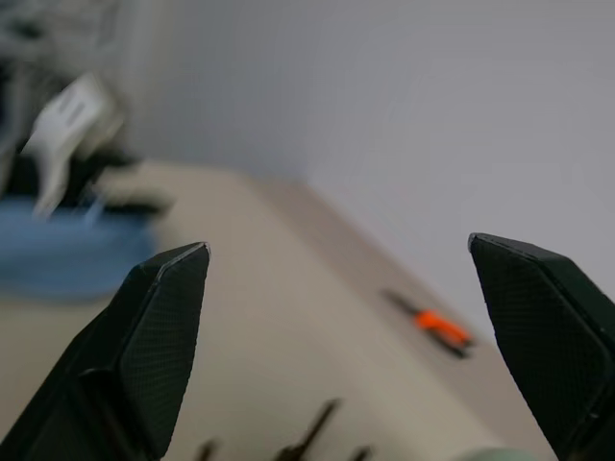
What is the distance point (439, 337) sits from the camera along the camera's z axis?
57.5 centimetres

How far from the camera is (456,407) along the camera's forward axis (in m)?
0.457

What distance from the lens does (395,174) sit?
0.728m

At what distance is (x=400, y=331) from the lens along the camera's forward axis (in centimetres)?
56.0

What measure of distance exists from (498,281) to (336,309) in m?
0.476

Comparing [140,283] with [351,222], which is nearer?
[140,283]

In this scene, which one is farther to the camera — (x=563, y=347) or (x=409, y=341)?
(x=409, y=341)

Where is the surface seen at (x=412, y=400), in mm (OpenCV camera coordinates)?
(130, 200, 443)

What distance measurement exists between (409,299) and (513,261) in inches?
24.11

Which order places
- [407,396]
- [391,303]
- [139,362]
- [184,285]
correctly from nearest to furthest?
[139,362]
[184,285]
[407,396]
[391,303]

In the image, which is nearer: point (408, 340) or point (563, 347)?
point (563, 347)

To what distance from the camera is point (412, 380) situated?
47.4 centimetres

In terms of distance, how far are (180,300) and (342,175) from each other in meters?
0.747

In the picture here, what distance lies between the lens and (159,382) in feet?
0.227

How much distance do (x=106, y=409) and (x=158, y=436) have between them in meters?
0.014

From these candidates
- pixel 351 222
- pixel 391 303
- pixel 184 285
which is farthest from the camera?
pixel 351 222

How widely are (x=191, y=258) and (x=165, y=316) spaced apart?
2.0 cm

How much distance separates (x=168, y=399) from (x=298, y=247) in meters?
0.639

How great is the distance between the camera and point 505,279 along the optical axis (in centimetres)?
8.5

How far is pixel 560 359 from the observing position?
0.067 metres

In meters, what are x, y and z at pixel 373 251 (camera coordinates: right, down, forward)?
(0.142, 0.042, 0.757)

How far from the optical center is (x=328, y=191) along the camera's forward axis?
0.832m

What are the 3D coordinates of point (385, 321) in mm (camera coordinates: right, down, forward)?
(127, 139, 575)
